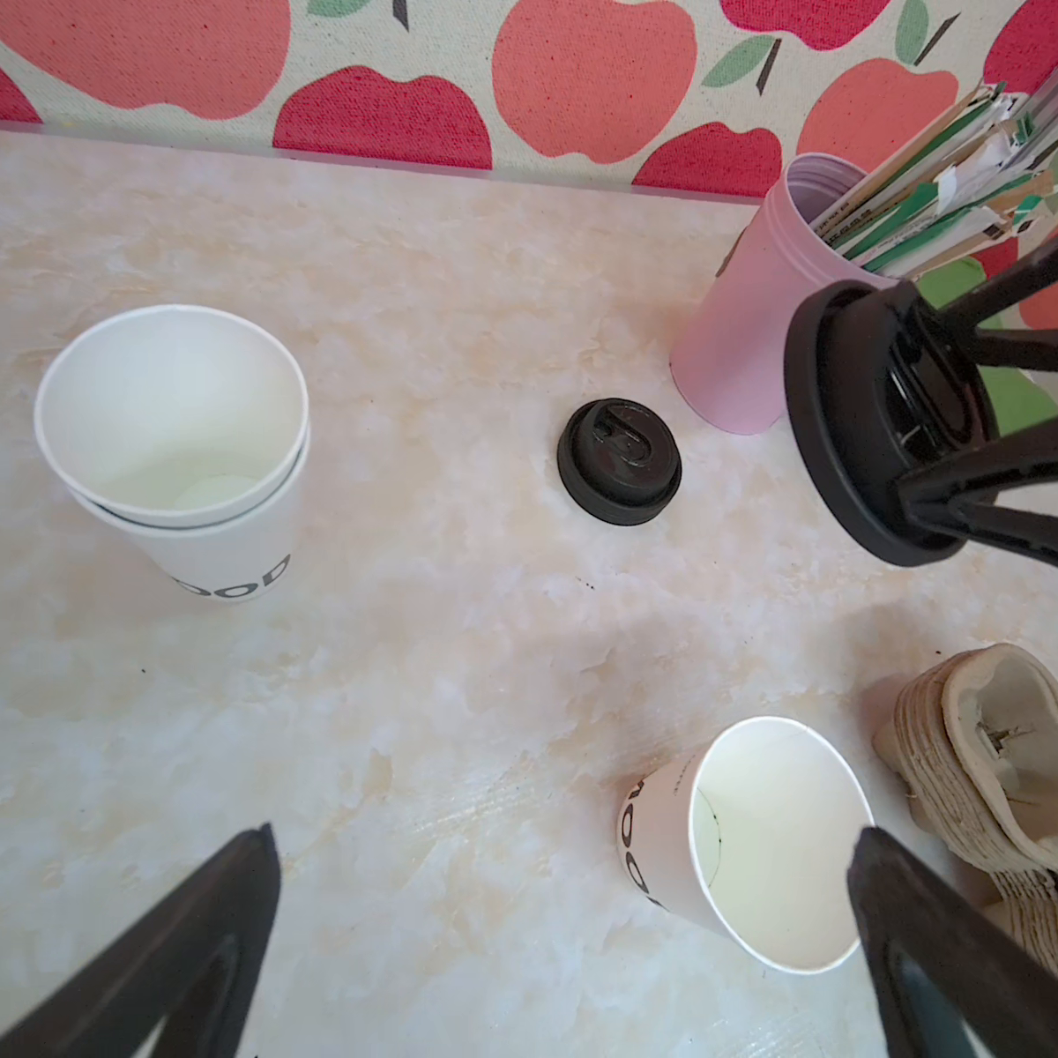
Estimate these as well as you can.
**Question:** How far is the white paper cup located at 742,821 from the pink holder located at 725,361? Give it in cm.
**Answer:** 28.6 centimetres.

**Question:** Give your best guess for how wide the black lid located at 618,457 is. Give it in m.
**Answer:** 0.085 metres.

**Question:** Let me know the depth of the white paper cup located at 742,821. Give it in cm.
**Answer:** 32.6 centimetres.

